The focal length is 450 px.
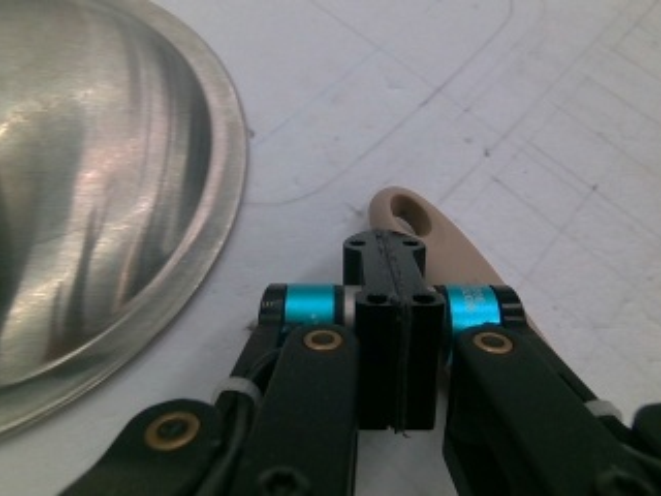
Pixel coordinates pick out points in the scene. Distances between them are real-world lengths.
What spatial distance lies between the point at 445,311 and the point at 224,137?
8.3 cm

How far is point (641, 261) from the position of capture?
12.3 centimetres

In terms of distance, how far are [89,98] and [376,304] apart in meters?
0.10

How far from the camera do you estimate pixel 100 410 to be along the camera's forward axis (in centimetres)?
9.8

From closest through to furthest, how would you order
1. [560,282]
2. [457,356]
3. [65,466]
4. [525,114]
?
[457,356], [65,466], [560,282], [525,114]

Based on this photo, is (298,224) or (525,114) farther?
(525,114)

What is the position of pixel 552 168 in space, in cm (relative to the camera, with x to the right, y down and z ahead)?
(6.7, -2.4, 13.4)

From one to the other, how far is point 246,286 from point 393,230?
0.130 ft

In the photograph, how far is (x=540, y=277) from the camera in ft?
0.39

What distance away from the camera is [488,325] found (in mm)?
72

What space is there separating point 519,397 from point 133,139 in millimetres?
112

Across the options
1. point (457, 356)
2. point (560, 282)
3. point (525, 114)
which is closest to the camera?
point (457, 356)

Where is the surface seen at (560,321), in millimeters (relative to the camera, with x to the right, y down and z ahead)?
(59, 19, 114)

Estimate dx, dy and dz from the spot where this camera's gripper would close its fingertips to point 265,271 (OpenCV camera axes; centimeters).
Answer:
(-2.8, -0.1, 0.1)

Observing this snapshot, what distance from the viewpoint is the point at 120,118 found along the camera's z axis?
0.407 ft

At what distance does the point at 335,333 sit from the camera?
7.0cm

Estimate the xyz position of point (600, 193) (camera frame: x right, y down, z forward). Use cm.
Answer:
(8.0, -1.6, 13.2)

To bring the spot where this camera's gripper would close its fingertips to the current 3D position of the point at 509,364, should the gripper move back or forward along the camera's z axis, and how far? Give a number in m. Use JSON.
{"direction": "back", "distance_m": 0.050}

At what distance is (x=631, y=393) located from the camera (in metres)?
0.11

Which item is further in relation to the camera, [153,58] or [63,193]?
[153,58]

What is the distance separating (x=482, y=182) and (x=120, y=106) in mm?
105

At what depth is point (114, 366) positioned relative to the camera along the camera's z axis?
0.10 meters

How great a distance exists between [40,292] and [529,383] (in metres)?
0.10

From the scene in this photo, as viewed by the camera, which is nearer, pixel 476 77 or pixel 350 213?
pixel 350 213

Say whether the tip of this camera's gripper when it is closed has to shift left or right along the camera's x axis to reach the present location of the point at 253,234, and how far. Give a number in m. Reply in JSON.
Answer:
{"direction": "left", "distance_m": 0.032}

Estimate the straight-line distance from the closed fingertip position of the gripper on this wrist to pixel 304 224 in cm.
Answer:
2.4

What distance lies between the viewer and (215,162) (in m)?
0.12
